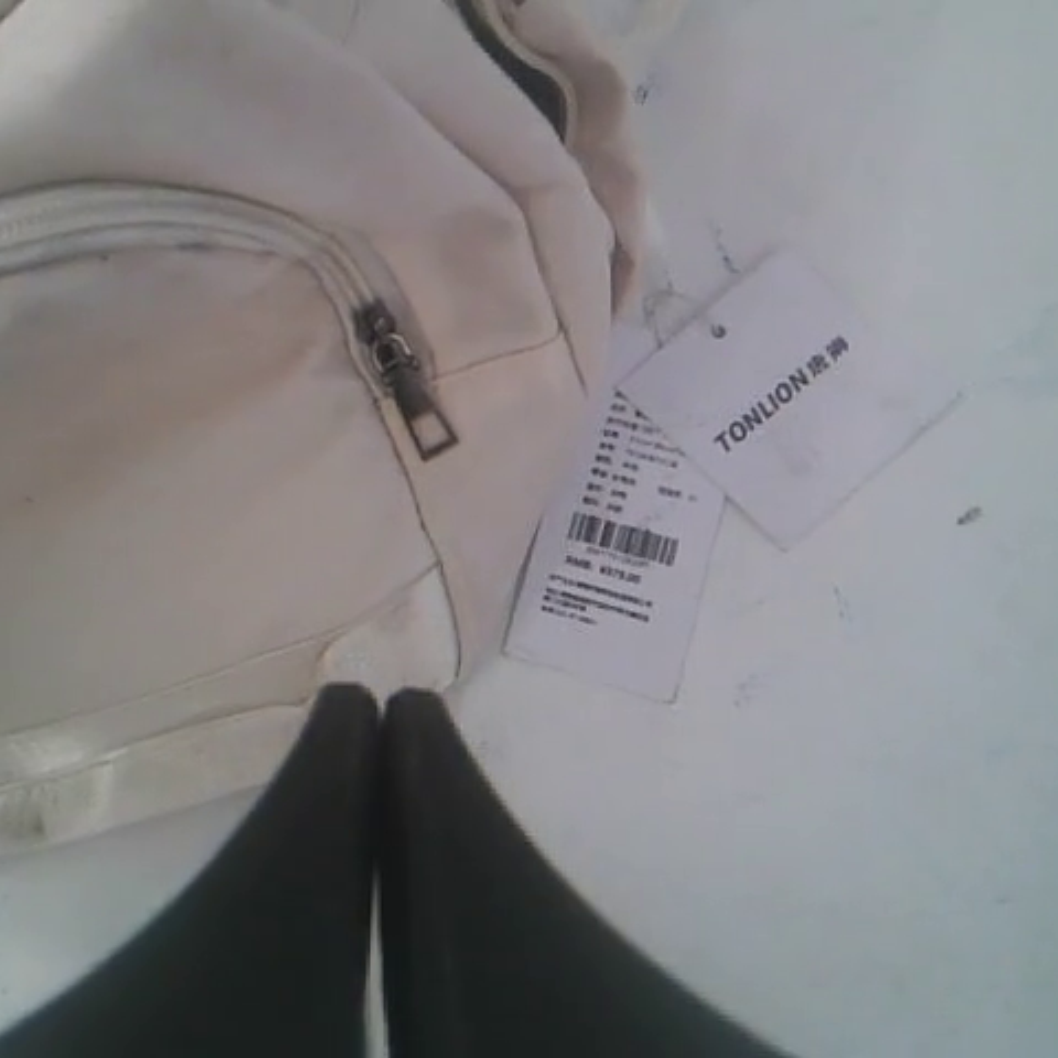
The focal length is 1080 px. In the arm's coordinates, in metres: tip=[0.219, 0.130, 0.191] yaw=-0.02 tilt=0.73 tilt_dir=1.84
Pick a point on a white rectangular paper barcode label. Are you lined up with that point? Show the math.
White rectangular paper barcode label: at (616, 563)
Spot straight below the gripper: (537, 826)
Offset right in the picture ≈ 0.026 m
Offset up in the picture ≈ 0.072 m
Picture right, in the arm's axes = (cos(yaw), sin(yaw)) = (cos(-0.02), sin(-0.02)) = (1.000, -0.020)
Picture up, in the arm's axes = (-sin(yaw), cos(yaw)) = (0.020, 1.000)
Move = offset right · picture right + offset up · picture up = 0.026 · (1.000, -0.020) + 0.072 · (0.020, 1.000) = (0.027, 0.071) m
New position = tip + move = (0.219, 0.130) + (0.027, 0.071) = (0.246, 0.201) m
Length of the move = √(0.027² + 0.071²) = 0.076 m
Lined up (within 0.02 m)? 0.076 ≥ 0.02, so no
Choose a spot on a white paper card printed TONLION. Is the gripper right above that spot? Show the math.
White paper card printed TONLION: at (792, 397)
Spot straight below the gripper: (537, 826)
Offset right in the picture ≈ 0.079 m
Offset up in the picture ≈ 0.120 m
Picture right, in the arm's axes = (cos(yaw), sin(yaw)) = (cos(-0.02), sin(-0.02)) = (1.000, -0.020)
Picture up, in the arm's axes = (-sin(yaw), cos(yaw)) = (0.020, 1.000)
Move = offset right · picture right + offset up · picture up = 0.079 · (1.000, -0.020) + 0.120 · (0.020, 1.000) = (0.081, 0.118) m
New position = tip + move = (0.219, 0.130) + (0.081, 0.118) = (0.300, 0.248) m
Length of the move = √(0.081² + 0.118²) = 0.143 m
Lined up (within 0.02 m)? 0.143 ≥ 0.02, so no
